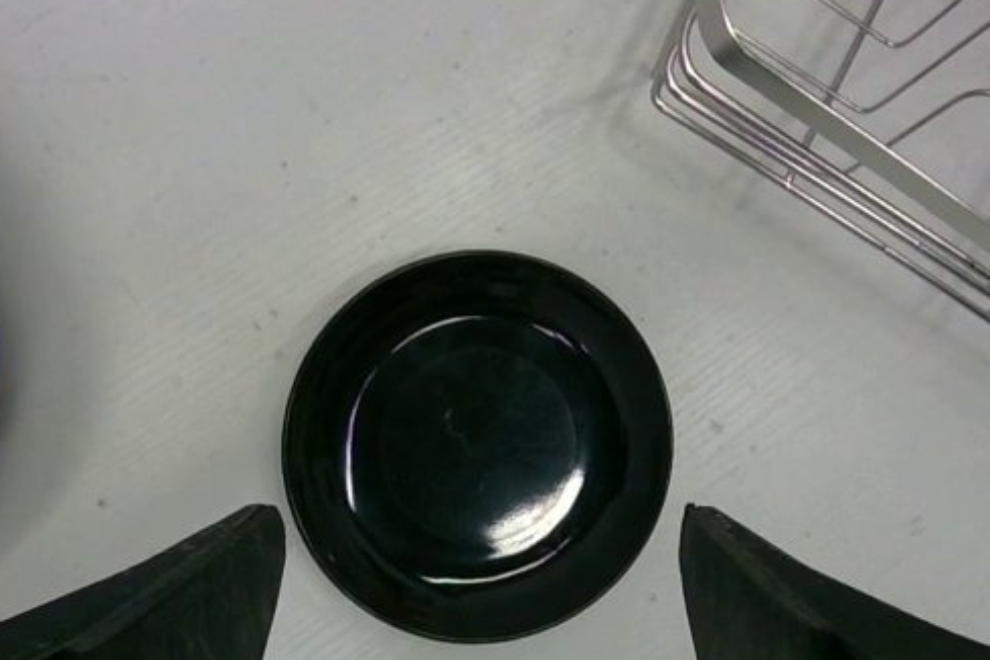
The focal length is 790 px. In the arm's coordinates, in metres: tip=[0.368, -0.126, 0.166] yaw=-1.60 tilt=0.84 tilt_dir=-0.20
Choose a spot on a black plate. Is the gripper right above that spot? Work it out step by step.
Black plate: pixel (474, 426)
Spot straight below the gripper: (416, 454)
Error right in the picture ≈ 0.023 m
Error up in the picture ≈ 0.011 m
Picture right, in the arm's axes = (cos(yaw), sin(yaw)) = (cos(-1.60), sin(-1.60)) = (-0.029, -1.000)
Picture up, in the arm's axes = (-sin(yaw), cos(yaw)) = (1.000, -0.029)
Move = error right × picture right + error up × picture up = 0.023 × (-0.029, -1.000) + 0.011 × (1.000, -0.029) = (0.010, -0.023) m
New position = tip + move = (0.368, -0.126) + (0.010, -0.023) = (0.378, -0.149) m
Length of the move = √(0.010² + (-0.023)²) = 0.025 m
Lined up (within 0.02 m)? 0.025 ≥ 0.02, so no
